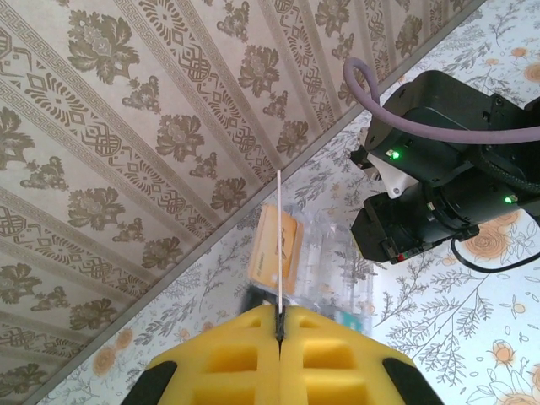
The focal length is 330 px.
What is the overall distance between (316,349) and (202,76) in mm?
398

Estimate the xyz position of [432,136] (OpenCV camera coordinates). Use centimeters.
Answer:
(9.6, -4.0, 19.6)

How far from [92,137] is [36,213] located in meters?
0.113

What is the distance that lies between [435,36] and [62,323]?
2.570 ft

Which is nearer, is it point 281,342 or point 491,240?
point 281,342

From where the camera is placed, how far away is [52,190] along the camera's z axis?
1.244 ft

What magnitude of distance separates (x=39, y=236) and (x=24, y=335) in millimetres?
169

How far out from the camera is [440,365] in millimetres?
324

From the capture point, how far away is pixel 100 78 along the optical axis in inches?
13.66

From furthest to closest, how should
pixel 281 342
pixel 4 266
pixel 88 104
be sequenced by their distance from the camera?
pixel 4 266
pixel 88 104
pixel 281 342

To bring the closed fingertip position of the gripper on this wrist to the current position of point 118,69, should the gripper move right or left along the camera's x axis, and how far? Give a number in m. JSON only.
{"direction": "left", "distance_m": 0.169}

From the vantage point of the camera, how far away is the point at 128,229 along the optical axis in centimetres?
46.4

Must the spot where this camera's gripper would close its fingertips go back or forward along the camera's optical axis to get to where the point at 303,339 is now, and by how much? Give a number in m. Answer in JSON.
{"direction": "back", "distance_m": 0.023}

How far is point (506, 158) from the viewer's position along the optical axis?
0.661ft

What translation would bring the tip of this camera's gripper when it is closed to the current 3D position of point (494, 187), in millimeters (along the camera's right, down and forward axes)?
(152, -45, 133)

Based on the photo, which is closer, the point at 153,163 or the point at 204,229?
the point at 153,163

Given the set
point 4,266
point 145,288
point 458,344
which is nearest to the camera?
point 458,344

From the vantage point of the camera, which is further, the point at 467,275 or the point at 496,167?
the point at 467,275

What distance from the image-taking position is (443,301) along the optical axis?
35.4cm

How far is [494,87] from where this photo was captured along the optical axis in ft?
1.570

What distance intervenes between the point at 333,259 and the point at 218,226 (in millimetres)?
217

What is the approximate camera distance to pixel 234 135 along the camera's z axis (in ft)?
1.578

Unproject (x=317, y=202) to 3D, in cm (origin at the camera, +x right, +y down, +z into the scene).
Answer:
(6.6, -0.1, 48.8)

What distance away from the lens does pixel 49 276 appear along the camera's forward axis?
17.06 inches

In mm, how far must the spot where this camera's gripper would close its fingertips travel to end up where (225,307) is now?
380

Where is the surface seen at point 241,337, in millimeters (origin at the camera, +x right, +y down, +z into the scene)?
(-7, 30, 72)

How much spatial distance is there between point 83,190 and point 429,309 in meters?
0.425
